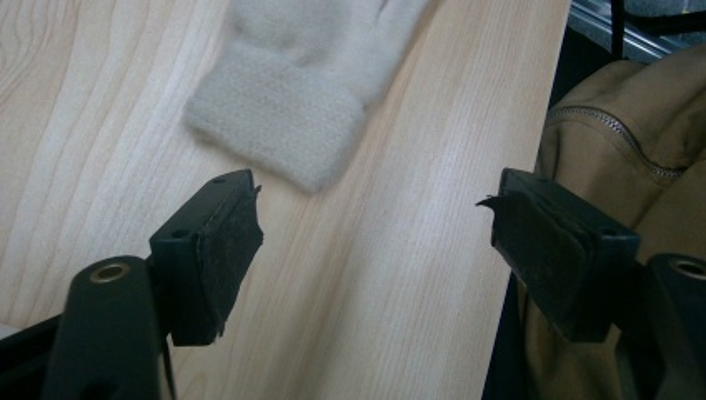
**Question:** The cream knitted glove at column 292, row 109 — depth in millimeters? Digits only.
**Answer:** 172

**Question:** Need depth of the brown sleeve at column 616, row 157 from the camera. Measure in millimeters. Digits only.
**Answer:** 225

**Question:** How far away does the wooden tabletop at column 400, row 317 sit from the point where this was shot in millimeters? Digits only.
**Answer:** 175

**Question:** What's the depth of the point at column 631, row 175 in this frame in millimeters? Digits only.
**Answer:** 224

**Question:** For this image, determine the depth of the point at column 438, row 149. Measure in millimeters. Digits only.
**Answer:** 197

